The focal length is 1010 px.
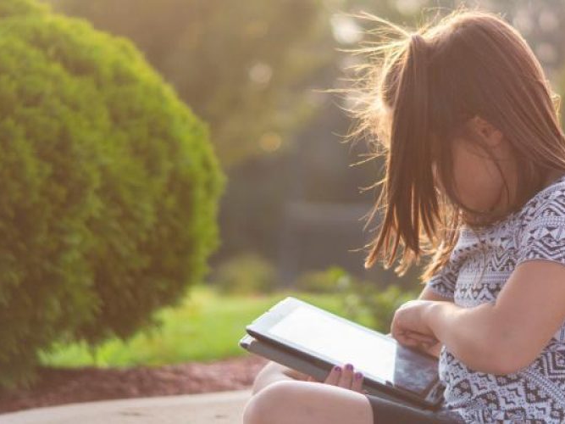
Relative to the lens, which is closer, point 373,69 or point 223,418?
point 373,69

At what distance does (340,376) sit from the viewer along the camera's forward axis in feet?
7.06

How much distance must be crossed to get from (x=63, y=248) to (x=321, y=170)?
2005cm

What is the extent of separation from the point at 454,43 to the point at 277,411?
2.66 feet

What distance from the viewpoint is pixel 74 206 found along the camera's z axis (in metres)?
3.64

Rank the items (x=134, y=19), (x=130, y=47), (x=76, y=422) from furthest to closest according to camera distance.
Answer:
(x=134, y=19) → (x=130, y=47) → (x=76, y=422)

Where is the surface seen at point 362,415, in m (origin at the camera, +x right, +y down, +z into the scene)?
(0.16, 0.40, 2.01)

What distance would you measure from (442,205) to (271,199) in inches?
755

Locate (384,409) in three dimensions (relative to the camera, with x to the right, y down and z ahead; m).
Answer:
(0.21, 0.40, 2.04)

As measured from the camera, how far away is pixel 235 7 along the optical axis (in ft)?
43.9

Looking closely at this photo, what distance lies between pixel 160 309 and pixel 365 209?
15832 mm

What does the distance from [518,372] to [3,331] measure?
2138 millimetres

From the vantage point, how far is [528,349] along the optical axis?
6.05 feet

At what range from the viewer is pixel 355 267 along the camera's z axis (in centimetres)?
1812

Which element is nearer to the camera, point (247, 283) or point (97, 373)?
point (97, 373)

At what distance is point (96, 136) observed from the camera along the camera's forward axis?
3.77 metres

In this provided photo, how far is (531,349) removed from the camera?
6.05ft

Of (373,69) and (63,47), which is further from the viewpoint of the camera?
(63,47)

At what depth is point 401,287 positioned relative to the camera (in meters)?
8.02

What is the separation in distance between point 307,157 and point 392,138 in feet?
69.7

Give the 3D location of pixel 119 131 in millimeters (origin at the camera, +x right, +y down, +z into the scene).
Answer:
(-640, -317, 3985)

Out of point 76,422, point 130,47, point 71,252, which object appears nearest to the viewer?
point 76,422

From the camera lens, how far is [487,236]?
2083mm
